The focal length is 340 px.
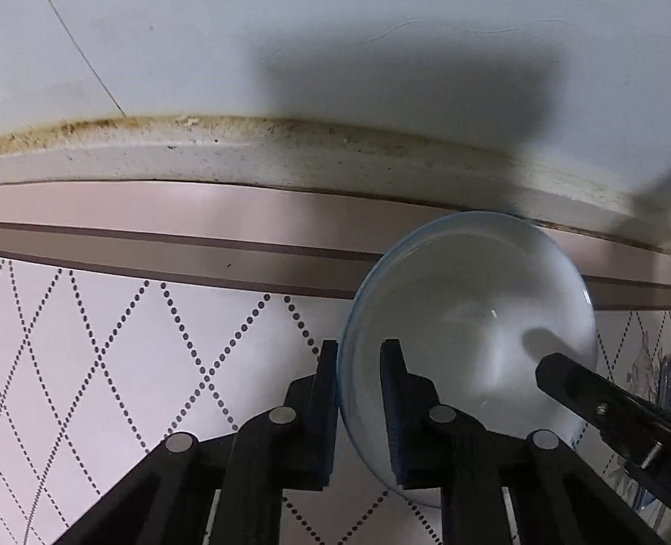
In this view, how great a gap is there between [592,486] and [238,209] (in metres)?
0.179

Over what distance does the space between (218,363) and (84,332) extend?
0.277 feet

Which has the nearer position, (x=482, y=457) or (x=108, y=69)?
(x=482, y=457)

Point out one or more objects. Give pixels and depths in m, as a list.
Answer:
- stained white ledge [245, 151]: 0.140 m
- pale blue-rimmed bowl [477, 322]: 0.157 m

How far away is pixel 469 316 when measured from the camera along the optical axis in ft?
0.517

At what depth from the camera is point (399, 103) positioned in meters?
0.119

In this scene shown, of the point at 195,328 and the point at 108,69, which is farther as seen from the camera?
the point at 195,328

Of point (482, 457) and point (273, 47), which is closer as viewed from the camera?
point (482, 457)

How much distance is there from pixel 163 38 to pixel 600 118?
0.578 feet

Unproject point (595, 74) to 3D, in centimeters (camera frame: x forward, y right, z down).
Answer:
(8.0, 9.4, -7.3)

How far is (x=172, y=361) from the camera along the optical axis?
15.4 centimetres

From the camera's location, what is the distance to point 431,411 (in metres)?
0.078

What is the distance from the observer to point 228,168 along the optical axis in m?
0.154

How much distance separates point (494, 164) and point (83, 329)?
0.236m

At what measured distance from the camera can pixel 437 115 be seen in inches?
4.85

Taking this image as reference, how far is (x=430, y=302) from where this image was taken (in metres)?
0.155

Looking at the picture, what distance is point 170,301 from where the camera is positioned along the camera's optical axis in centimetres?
15.9

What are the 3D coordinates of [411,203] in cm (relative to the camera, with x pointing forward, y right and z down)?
(18.2, 4.2, -3.8)
